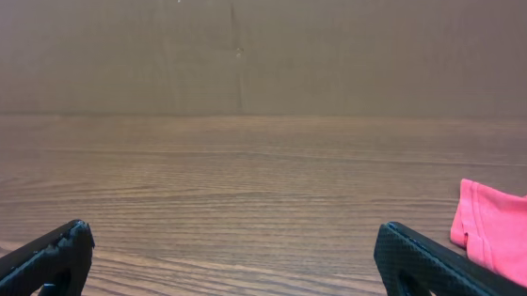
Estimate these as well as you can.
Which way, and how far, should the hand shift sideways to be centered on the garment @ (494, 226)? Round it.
27 cm to the right
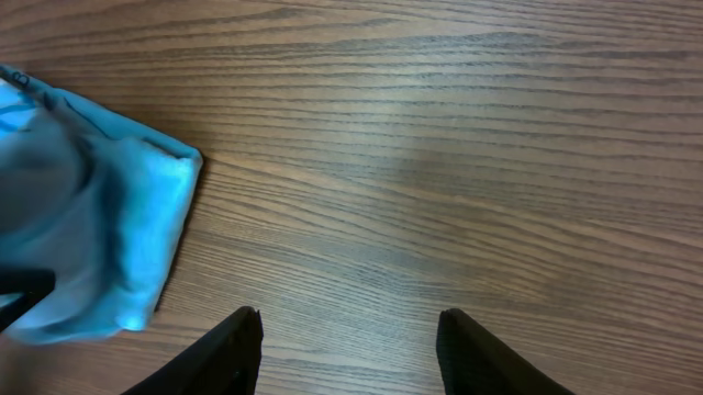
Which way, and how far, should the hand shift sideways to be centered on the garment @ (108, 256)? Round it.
22 cm to the left
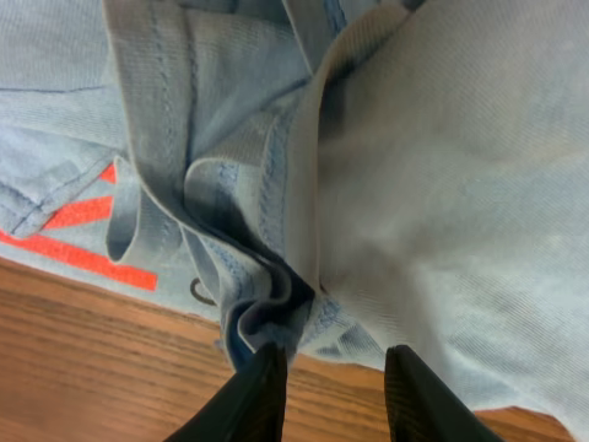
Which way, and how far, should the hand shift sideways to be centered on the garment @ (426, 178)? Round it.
3 cm to the right
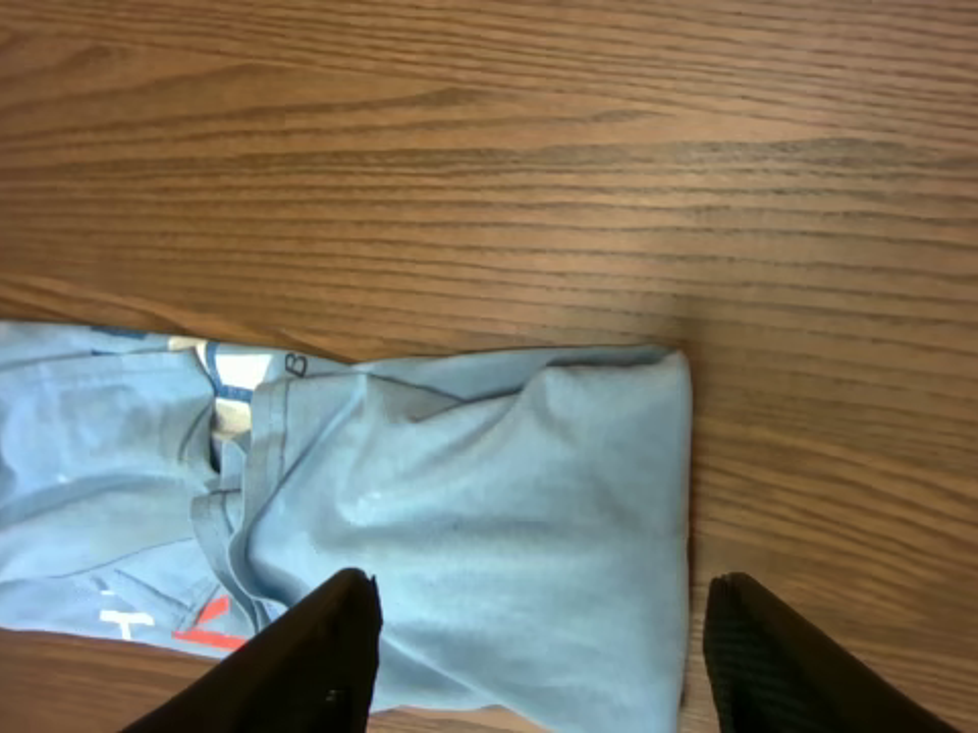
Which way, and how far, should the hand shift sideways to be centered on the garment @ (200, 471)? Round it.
16 cm to the left
